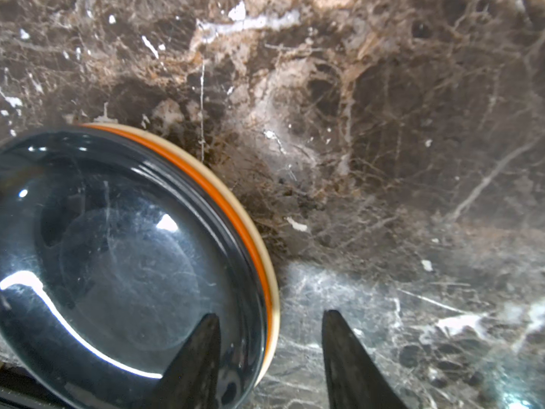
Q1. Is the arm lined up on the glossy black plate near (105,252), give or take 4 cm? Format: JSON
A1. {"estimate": false}

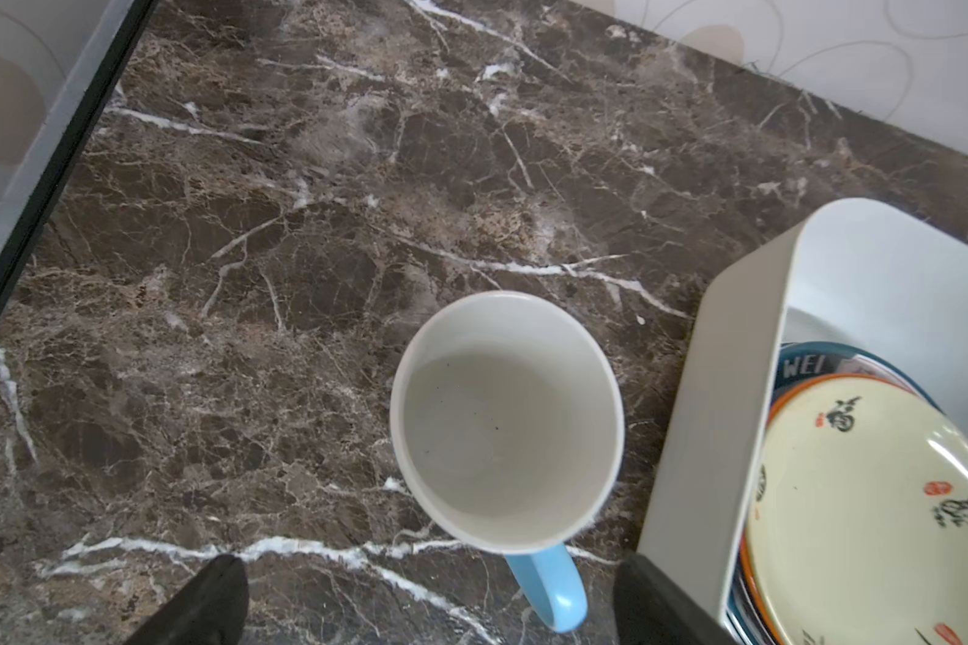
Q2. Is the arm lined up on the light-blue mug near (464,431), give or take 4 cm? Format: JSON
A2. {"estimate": false}

